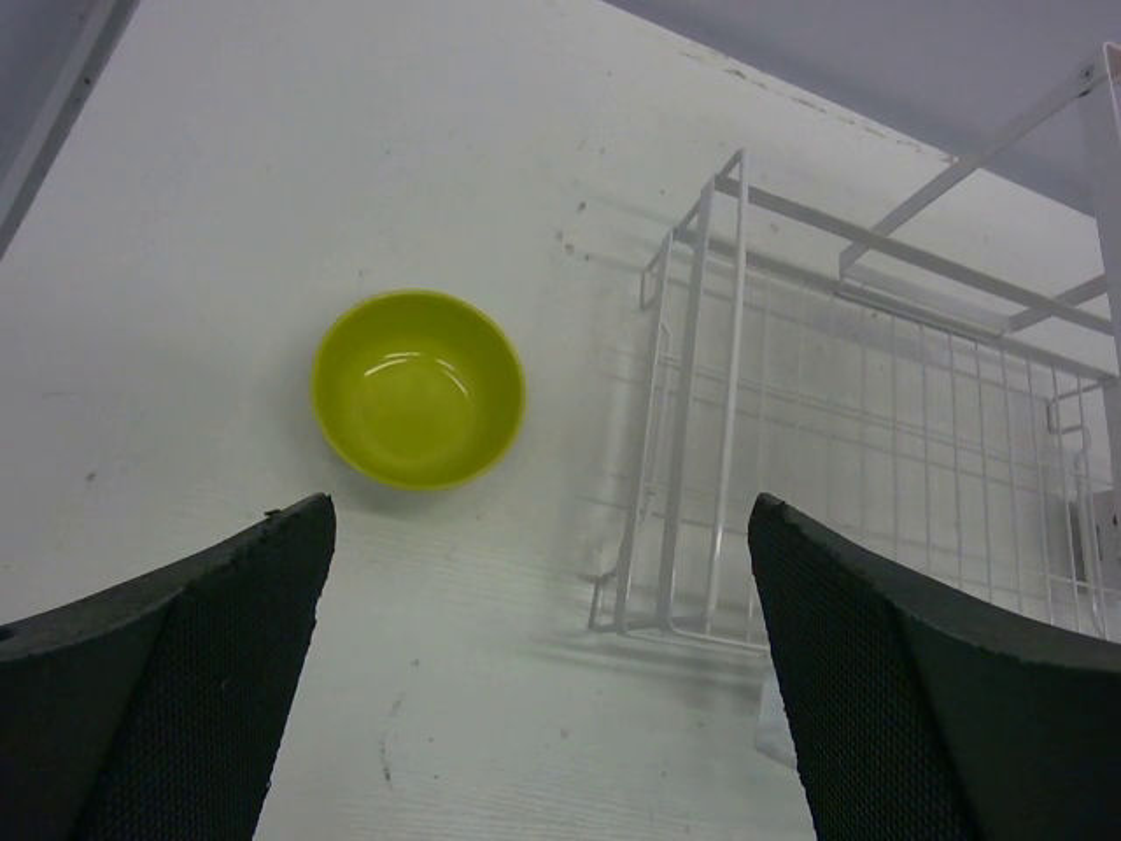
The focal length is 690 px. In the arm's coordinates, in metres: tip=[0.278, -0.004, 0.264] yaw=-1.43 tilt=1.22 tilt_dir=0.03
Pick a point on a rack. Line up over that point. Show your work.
Rack: pixel (841, 440)
Going straight down, the gripper lands at: (409, 626)
Gap right in the picture ≈ 0.301 m
Gap up in the picture ≈ 0.139 m
Picture right, in the arm's axes = (cos(yaw), sin(yaw)) = (cos(-1.43), sin(-1.43)) = (0.140, -0.990)
Picture up, in the arm's axes = (-sin(yaw), cos(yaw)) = (0.990, 0.140)
Move = gap right × picture right + gap up × picture up = 0.301 × (0.140, -0.990) + 0.139 × (0.990, 0.140) = (0.180, -0.279) m
Goal = tip + move = (0.278, -0.004) + (0.180, -0.279) = (0.458, -0.283) m
Distance to move = √(0.180² + (-0.279)²) = 0.332 m
Already lined up (within 0.02 m)? 0.332 ≥ 0.02, so no
